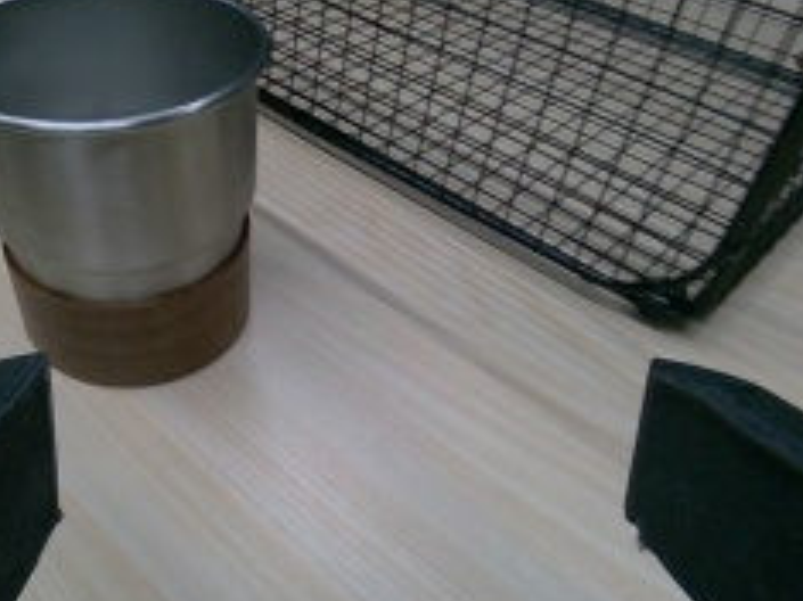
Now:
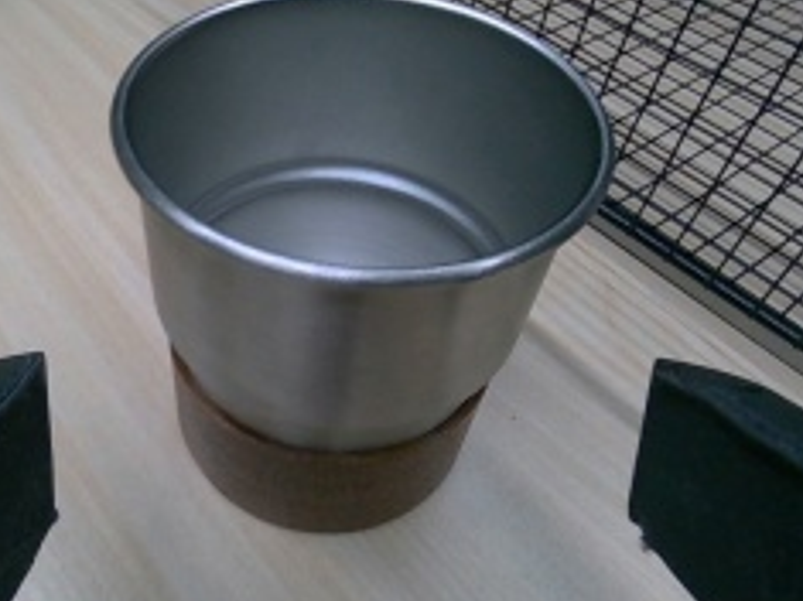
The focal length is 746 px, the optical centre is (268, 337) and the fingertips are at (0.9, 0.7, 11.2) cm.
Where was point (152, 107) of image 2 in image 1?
out of view
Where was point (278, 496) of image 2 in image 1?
[95, 355]
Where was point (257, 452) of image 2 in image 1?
[68, 311]
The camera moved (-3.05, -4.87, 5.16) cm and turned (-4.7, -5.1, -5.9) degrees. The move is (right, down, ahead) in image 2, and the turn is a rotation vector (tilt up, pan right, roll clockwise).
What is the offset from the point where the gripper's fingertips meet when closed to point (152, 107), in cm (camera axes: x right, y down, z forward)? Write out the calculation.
In image 1: out of view, so can't triangulate
Estimated depth ≈ 12.9 cm
Right of the camera = (x - centre x) * depth / focal length = (152 - 268) * 12.9 / 746 = -2.0 cm
Down from the camera = (y - centre y) * depth / focal length = (107 - 337) * 12.9 / 746 = -4.0 cm
Offset = (right, down, depth) - fingertips = (-2.0, -4.0, 12.9) - (0.9, 0.7, 11.2) = (-2.9, -4.7, 1.7) cm
Is that point where the fingertips would close? no
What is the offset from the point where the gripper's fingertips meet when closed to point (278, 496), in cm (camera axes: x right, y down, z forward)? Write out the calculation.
In image 1: (95, 355)
Lens distortion: small
Corrected for the turn = (95, 355) rotated by (4.7, 5.1, 5.9) degrees = (166, 280)
Parallax in y = 280 - 496 = -216 px
Pixels from centre = 280 - 337 = -57 px
Depth = (focal length * move down - pixels from centre * move ahead) / parallax = (746 * (-4.87) - (-57) * 5.16) / (-216) = (-3633.02 - (-294.12)) / (-216) = -3338.9 / (-216) = 15.5 cm
Right of the camera = (x - centre x) * depth / focal length = (278 - 268) * 15.5 / 746 = 0.2 cm
Down from the camera = (y - centre y) * depth / focal length = (496 - 337) * 15.5 / 746 = 3.3 cm
Offset = (right, down, depth) - fingertips = (0.2, 3.3, 15.5) - (0.9, 0.7, 11.2) = (-0.7, 2.6, 4.3) cm
Is that point where the fingertips would close? no
